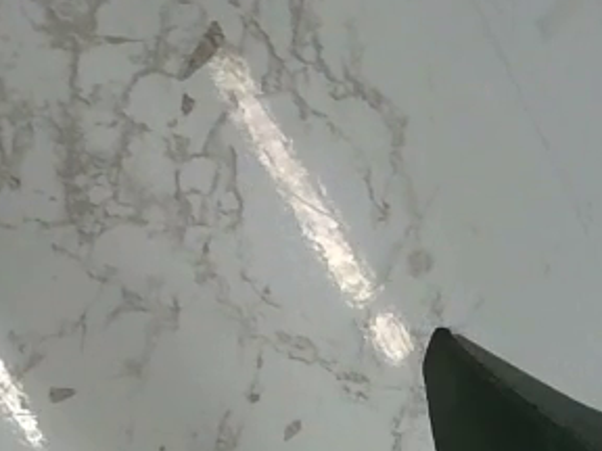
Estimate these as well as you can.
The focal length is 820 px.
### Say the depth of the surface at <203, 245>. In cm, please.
33.6 centimetres

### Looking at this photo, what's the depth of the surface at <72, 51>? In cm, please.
30.4 centimetres

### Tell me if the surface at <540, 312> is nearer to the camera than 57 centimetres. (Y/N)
Y

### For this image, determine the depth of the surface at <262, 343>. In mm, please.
353 millimetres

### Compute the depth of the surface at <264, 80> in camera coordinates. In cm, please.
33.4 centimetres

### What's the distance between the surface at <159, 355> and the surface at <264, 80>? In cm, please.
12.1 centimetres

